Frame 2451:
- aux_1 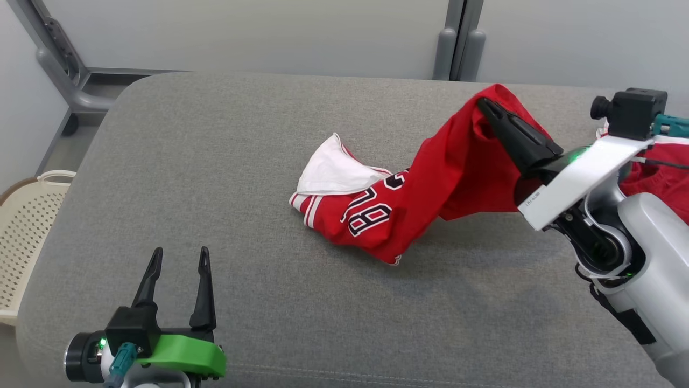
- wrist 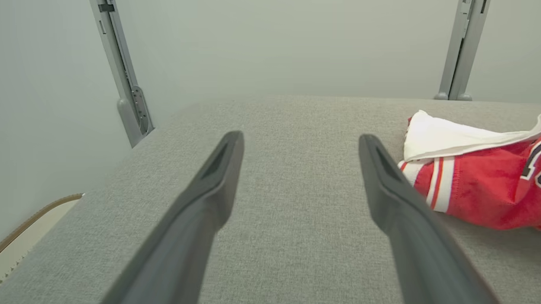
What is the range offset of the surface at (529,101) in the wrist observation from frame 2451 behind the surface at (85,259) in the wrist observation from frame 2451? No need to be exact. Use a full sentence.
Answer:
Depth-wise, the surface at (529,101) in the wrist observation from frame 2451 exceeds the surface at (85,259) in the wrist observation from frame 2451 by 488 mm.
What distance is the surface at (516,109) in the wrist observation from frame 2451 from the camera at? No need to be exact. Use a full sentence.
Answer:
Looking through the camera, the surface at (516,109) in the wrist observation from frame 2451 is about 422 mm away.
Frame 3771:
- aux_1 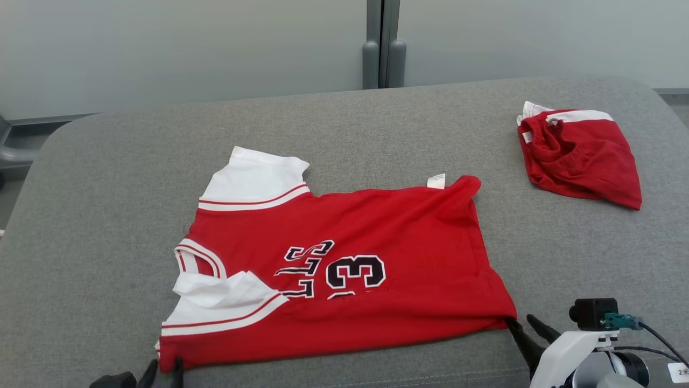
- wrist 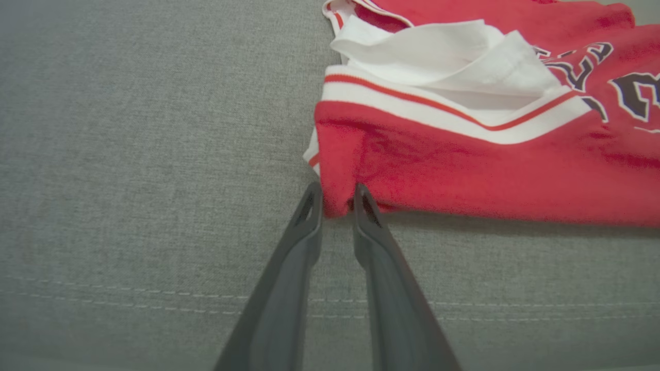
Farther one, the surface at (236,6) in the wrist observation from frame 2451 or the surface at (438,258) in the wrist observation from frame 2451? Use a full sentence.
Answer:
Checking the surface at (236,6) in the wrist observation from frame 2451 against the surface at (438,258) in the wrist observation from frame 2451, the farther from the camera turns out to be the surface at (236,6) in the wrist observation from frame 2451.
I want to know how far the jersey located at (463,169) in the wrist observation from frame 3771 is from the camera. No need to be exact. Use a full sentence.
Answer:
The distance from the camera to the jersey located at (463,169) in the wrist observation from frame 3771 is 124 mm.
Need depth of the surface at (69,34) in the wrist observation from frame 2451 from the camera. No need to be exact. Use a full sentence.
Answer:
The distance from the camera to the surface at (69,34) in the wrist observation from frame 2451 is 667 mm.
